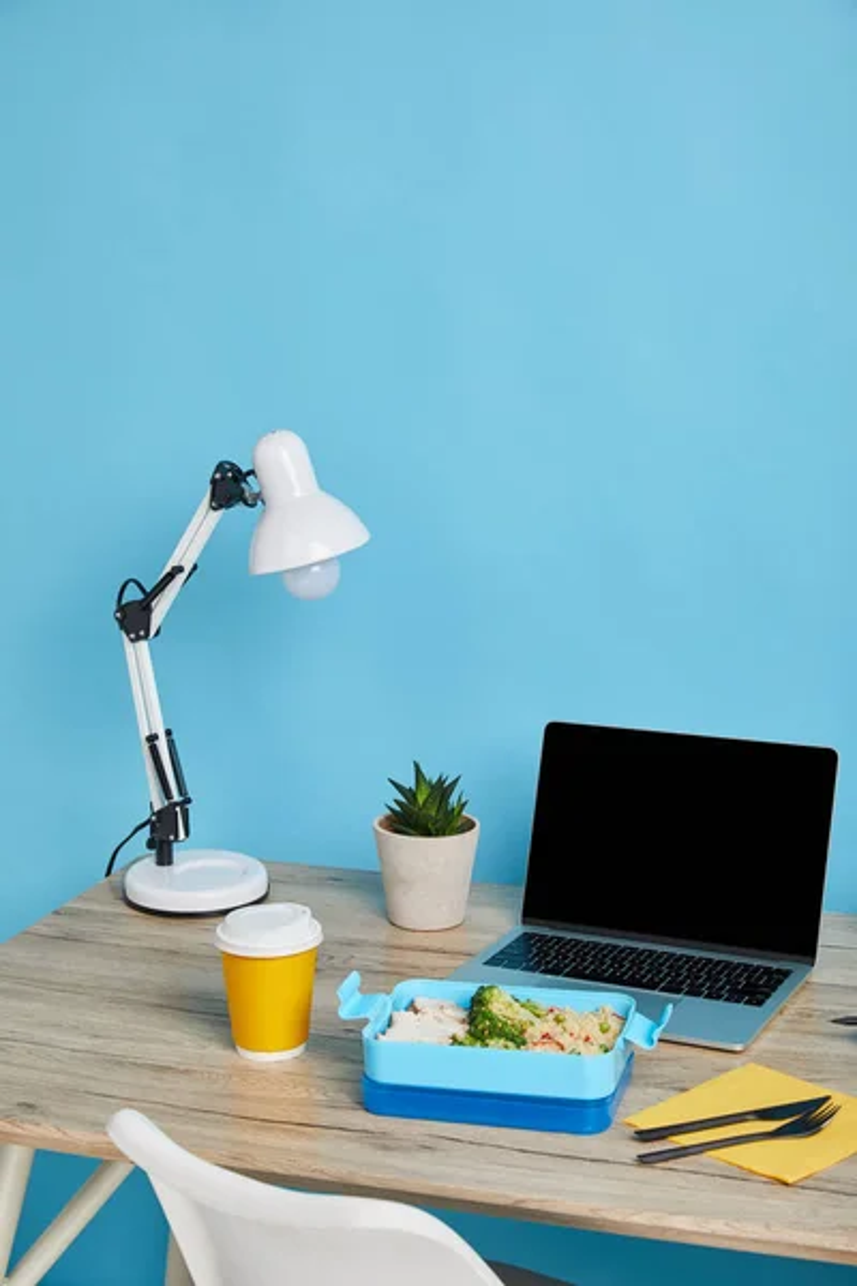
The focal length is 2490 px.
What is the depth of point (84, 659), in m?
2.839
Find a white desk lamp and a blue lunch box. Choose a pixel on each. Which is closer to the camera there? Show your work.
White desk lamp: at (305, 573), depth: about 241.5 cm
Blue lunch box: at (493, 1072), depth: about 200.2 cm
Depths: 200.2 < 241.5
Closer: blue lunch box
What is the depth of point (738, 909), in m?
2.406
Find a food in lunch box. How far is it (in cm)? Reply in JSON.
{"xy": [506, 1025], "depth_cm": 205.2}
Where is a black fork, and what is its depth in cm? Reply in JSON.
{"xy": [740, 1139], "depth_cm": 197.3}
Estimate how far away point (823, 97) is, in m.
2.482
